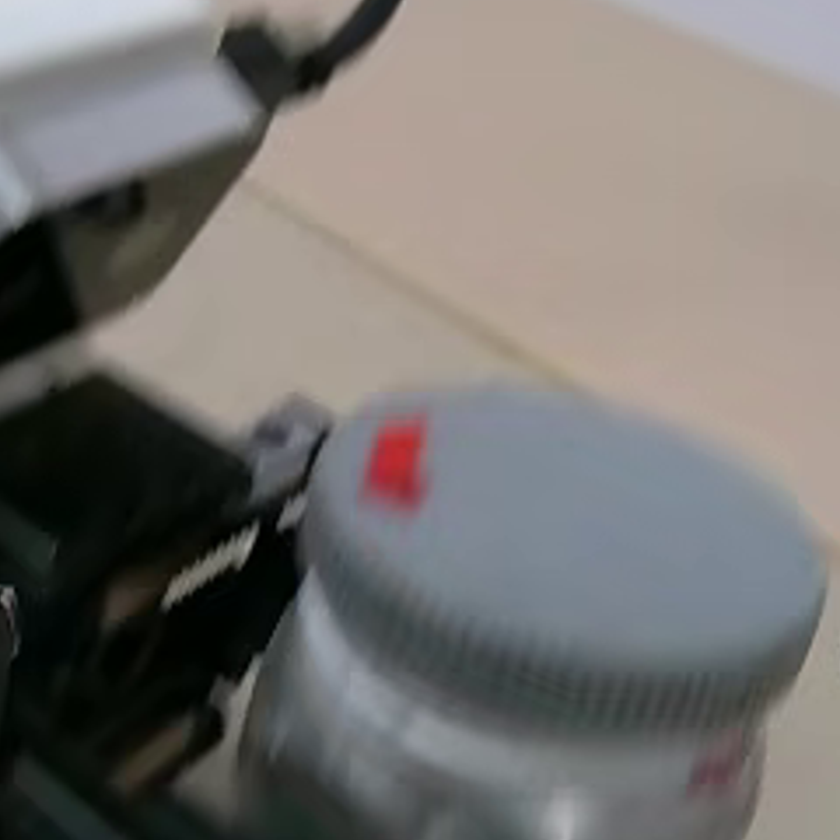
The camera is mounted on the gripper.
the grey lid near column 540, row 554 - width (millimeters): 49
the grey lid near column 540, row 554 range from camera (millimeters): 133
